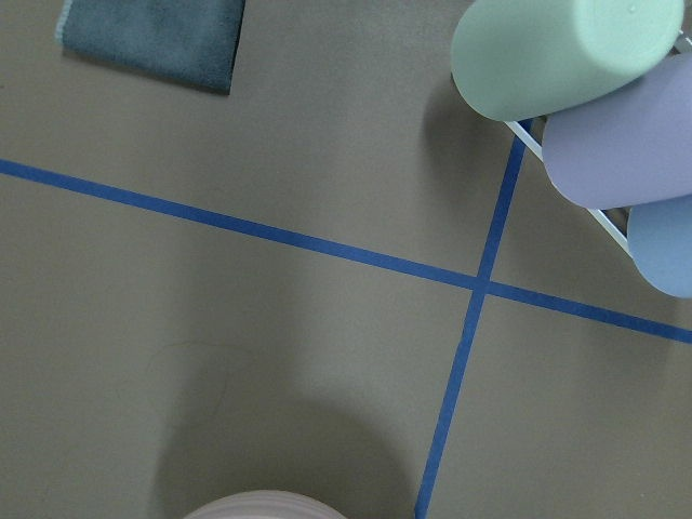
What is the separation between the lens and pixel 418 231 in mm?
373

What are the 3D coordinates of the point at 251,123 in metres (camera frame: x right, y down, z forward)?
(-0.071, -0.099, 0.368)

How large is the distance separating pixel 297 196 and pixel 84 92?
0.174m

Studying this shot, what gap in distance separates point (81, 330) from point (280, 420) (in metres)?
0.165

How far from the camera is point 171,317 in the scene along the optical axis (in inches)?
14.84

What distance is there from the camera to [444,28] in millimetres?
364

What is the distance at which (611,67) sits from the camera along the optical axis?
216 mm

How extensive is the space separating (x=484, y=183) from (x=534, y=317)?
0.353 ft

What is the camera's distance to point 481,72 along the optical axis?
0.910 ft

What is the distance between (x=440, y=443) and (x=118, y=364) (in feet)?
0.829

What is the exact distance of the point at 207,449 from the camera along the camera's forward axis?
38.3 cm

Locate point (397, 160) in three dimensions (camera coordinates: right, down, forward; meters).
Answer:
(0.037, -0.072, 0.370)

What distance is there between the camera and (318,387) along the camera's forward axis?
1.247 ft

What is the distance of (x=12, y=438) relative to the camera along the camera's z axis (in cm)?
38.2

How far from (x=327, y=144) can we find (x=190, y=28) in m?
0.126

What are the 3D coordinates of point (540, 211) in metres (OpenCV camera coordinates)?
(0.143, -0.035, 0.372)

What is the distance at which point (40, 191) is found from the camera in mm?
371
